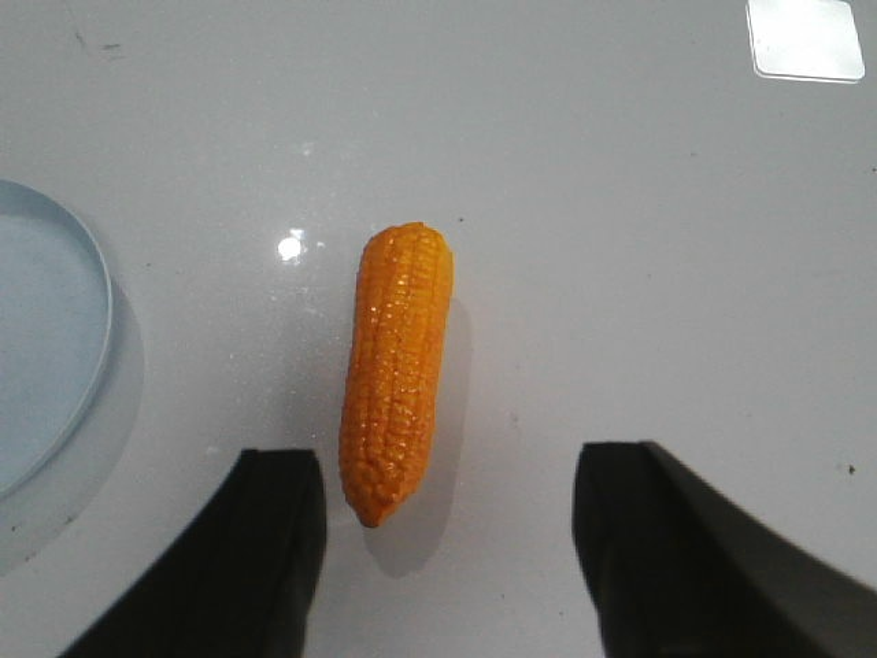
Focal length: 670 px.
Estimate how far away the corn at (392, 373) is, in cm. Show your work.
Actual size: about 13.4 cm
Opposite edges: (373, 527), (412, 224)
Size in pixels = sqrt((412 - 373)^2 + (527 - 224)^2) = 305 px
Depth = focal length * actual size / size in pixels = 670 * 13.4 / 305 = 29.4 cm
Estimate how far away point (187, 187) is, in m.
0.369
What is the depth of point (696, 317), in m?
0.337
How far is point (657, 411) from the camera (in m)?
0.316
